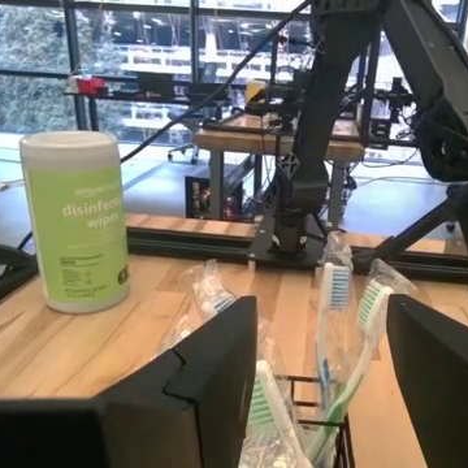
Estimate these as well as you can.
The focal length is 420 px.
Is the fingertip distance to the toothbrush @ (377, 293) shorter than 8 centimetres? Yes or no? No
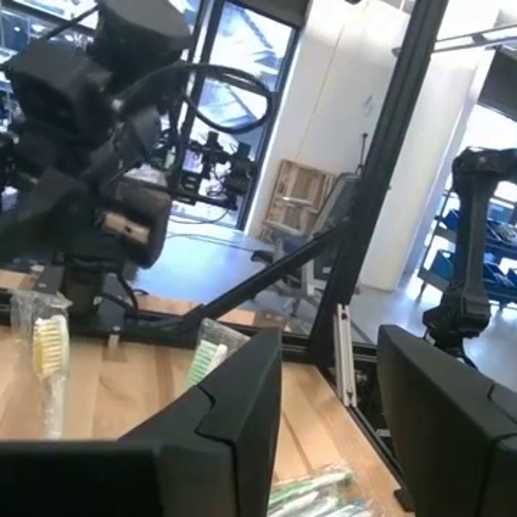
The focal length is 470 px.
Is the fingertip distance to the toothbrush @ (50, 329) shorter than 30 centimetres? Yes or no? Yes
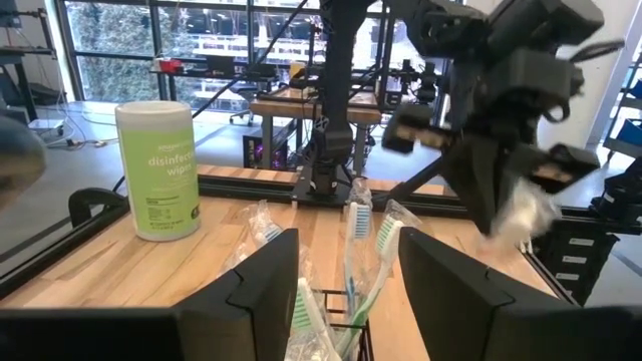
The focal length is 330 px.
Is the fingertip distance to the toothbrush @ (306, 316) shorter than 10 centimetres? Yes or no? No
